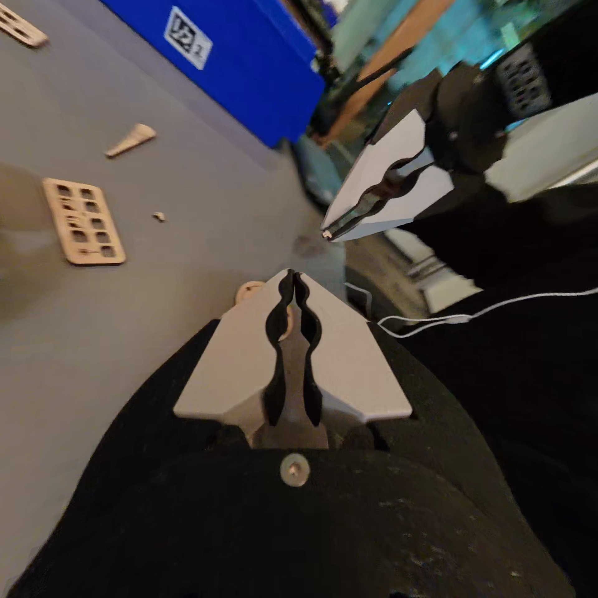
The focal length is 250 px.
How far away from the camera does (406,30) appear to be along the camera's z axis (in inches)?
75.31

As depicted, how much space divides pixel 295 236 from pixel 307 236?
2.6 cm

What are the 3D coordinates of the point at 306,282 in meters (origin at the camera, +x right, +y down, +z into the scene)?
(0.004, -0.008, 0.121)

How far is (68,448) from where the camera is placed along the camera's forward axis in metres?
0.097

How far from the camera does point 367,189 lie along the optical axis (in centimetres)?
17.3

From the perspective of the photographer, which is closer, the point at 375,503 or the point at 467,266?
the point at 375,503

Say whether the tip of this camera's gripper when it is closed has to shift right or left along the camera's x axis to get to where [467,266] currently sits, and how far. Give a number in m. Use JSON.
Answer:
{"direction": "right", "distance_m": 0.242}

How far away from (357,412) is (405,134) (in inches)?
7.48

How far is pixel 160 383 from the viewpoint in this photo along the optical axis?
2.82 inches

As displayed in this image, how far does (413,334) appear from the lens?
0.920ft

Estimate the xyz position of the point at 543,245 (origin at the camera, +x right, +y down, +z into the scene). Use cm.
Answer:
(27.5, -6.0, 28.2)

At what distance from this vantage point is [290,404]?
0.572 ft

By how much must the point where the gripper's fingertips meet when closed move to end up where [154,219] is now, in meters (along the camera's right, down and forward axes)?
(-0.099, -0.040, 0.019)

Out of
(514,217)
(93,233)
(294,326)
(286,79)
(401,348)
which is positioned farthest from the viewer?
(514,217)

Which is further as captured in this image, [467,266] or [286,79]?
[467,266]

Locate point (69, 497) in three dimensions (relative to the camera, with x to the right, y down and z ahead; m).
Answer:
(-0.084, 0.072, 0.092)

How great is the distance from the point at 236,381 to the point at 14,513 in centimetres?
8.9

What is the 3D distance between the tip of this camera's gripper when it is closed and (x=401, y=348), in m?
0.083

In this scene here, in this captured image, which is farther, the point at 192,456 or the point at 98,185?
the point at 98,185

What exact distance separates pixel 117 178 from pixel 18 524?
17.8 centimetres

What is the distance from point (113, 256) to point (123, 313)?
35 millimetres

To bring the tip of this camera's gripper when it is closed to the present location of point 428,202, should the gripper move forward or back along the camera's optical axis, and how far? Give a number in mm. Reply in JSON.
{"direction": "forward", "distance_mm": 34}

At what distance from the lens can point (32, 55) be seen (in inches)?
6.57

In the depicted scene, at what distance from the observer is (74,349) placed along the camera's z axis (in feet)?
0.367

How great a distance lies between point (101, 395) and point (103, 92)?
0.228 metres

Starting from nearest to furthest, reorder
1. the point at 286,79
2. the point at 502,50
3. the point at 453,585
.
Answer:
the point at 453,585 < the point at 286,79 < the point at 502,50

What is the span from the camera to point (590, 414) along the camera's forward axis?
0.161m
